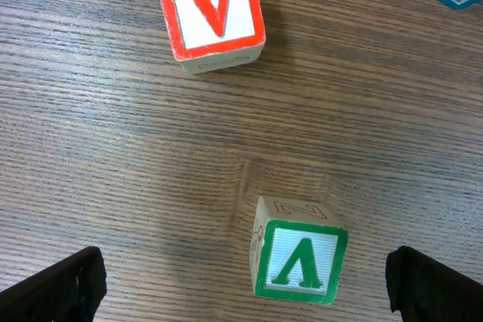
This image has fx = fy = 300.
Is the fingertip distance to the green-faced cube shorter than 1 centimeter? No.
